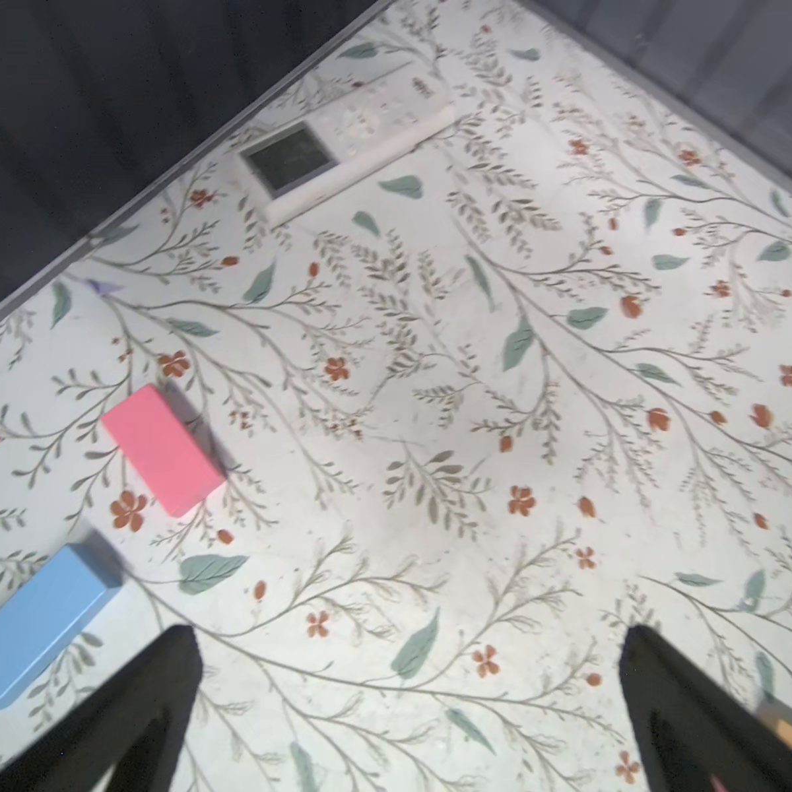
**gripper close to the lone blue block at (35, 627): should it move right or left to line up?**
left

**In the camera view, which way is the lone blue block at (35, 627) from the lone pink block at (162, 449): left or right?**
left

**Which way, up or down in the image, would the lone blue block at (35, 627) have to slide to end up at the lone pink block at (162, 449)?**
up

